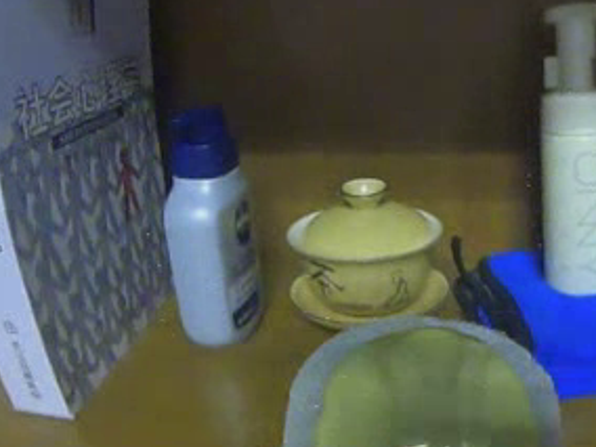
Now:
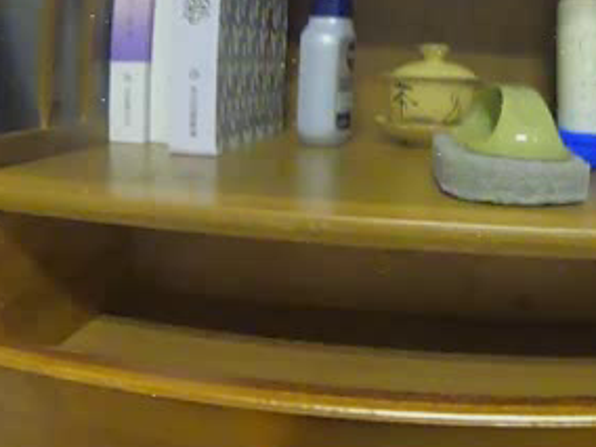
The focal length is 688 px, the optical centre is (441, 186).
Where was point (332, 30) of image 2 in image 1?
[208, 198]
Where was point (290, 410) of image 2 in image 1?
out of view
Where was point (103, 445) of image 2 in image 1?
out of view
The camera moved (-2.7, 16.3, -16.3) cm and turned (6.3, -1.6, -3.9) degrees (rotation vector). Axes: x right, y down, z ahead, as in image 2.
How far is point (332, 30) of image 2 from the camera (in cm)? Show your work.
Match in image 1: (208, 198)
Lens distortion: too large to triangulate
Depth by eye ~ 47.4 cm
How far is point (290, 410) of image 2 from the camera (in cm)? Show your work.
Match in image 1: out of view, so can't triangulate
Depth by eye ~ 13.8 cm
